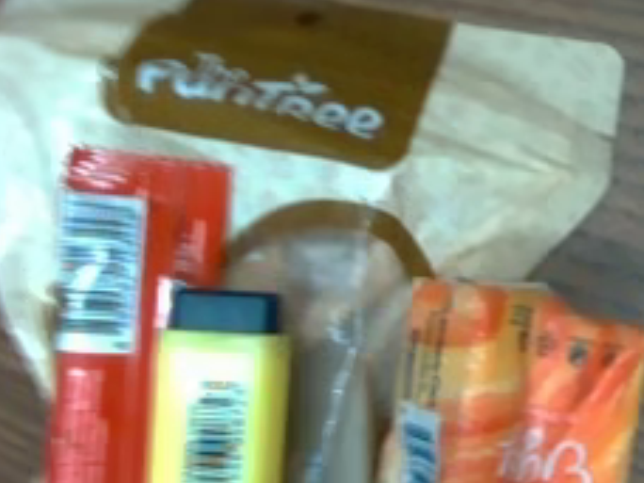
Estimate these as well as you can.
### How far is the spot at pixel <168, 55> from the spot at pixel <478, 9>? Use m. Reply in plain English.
I get 0.080 m.

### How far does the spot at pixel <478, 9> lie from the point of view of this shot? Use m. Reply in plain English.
Roughly 0.234 m from the viewpoint.

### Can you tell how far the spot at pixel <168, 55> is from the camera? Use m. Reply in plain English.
Its depth is about 0.214 m.

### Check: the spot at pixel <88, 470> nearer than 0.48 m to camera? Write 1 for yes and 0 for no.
1

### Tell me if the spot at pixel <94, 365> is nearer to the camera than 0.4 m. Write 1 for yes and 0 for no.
1

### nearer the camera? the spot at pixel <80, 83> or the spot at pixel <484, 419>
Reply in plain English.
The closer one is the spot at pixel <484, 419>.

